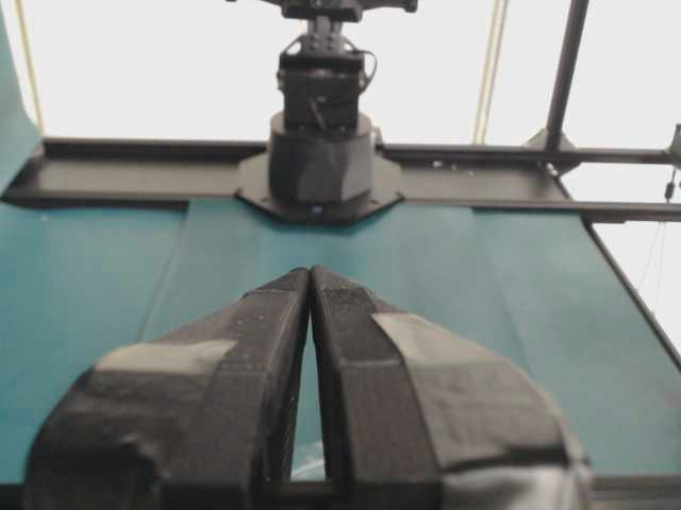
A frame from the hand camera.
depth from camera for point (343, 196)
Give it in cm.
75.2 centimetres
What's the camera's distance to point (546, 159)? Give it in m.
0.903 metres
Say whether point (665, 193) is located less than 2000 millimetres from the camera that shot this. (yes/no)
Yes
